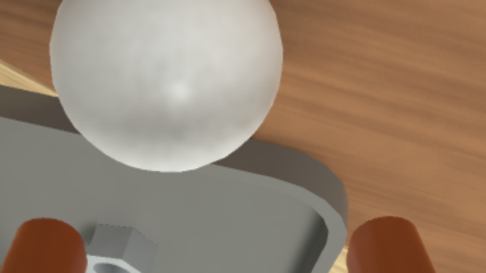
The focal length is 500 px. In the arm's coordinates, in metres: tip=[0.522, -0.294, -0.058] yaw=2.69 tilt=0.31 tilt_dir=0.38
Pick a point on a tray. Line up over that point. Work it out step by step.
Tray: pixel (199, 224)
Where the gripper would land: (248, 110)
Gap right in the picture ~ -0.027 m
Gap up in the picture ~ -0.145 m
Picture right, in the arm's axes = (cos(yaw), sin(yaw)) = (cos(2.69), sin(2.69)) = (-0.900, 0.436)
Picture up, in the arm's axes = (-sin(yaw), cos(yaw)) = (-0.436, -0.900)
Move = gap right * picture right + gap up * picture up = -0.027 * (-0.900, 0.436) + (-0.145) * (-0.436, -0.900) = (0.088, 0.119) m
Goal = tip + move = (0.522, -0.294) + (0.088, 0.119) = (0.610, -0.175) m
Length of the move = sqrt(0.088**2 + 0.119**2) = 0.148 m
Lined up to begin with (within 0.02 m)? 0.148 >= 0.02, so no
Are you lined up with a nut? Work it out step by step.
Nut: pixel (122, 253)
Where the gripper would land: (248, 110)
Gap right in the picture ~ -0.067 m
Gap up in the picture ~ -0.164 m
Picture right, in the arm's axes = (cos(yaw), sin(yaw)) = (cos(2.69), sin(2.69)) = (-0.900, 0.436)
Picture up, in the arm's axes = (-sin(yaw), cos(yaw)) = (-0.436, -0.900)
Move = gap right * picture right + gap up * picture up = -0.067 * (-0.900, 0.436) + (-0.164) * (-0.436, -0.900) = (0.132, 0.118) m
Goal = tip + move = (0.522, -0.294) + (0.132, 0.118) = (0.654, -0.176) m
Length of the move = sqrt(0.132**2 + 0.118**2) = 0.177 m
Lined up (within 0.02 m)? 0.177 >= 0.02, so no
